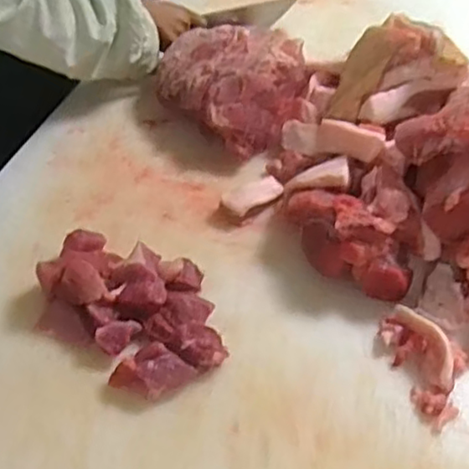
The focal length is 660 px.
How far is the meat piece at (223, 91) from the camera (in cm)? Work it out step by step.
Edges: (156, 84), (307, 84)
Real size ≈ 21.5 cm
Size in the image = 307 - 156 = 151 px
Depth = focal length * real size / size in the image = 660 * 21.5 / 151 = 94.0 cm
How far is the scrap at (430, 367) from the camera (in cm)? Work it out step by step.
Edges: (390, 312), (458, 413)
Real size ≈ 12.2 cm
Size in the image = sqrt((458 - 390)^2 + (413 - 312)^2) = 122 px
Depth = focal length * real size / size in the image = 660 * 12.2 / 122 = 66.0 cm
